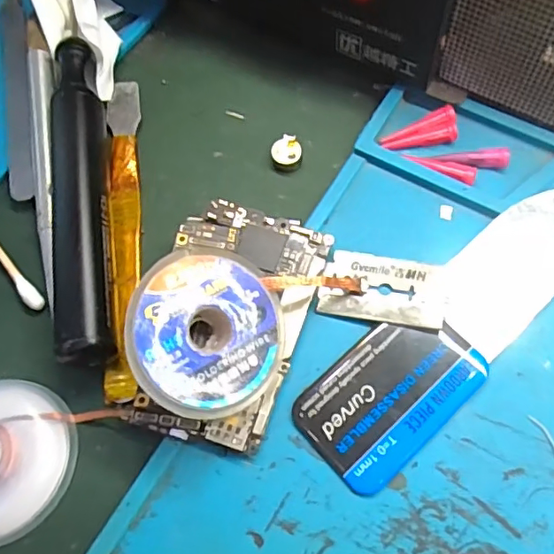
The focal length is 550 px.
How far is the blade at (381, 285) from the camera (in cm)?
17.4
